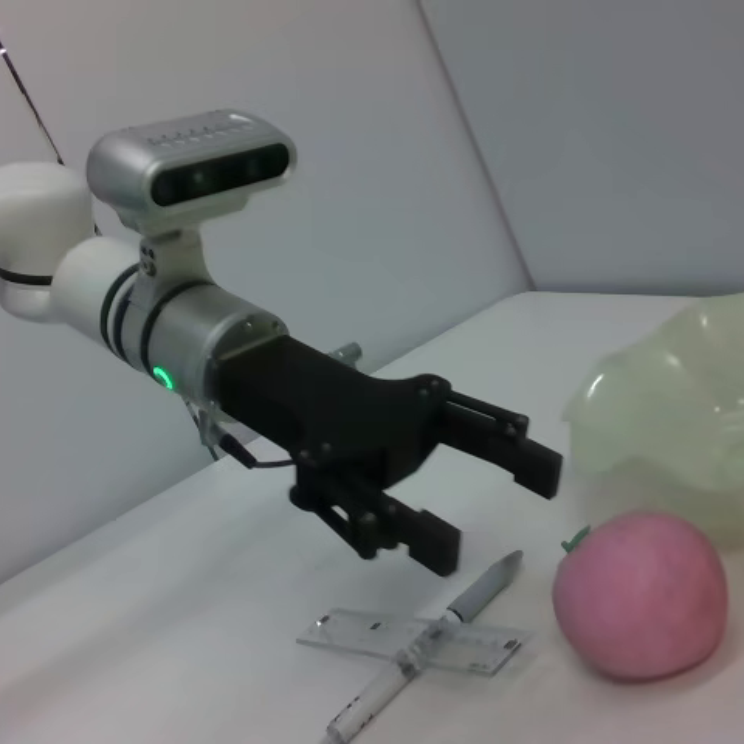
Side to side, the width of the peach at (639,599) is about 6.6 cm.
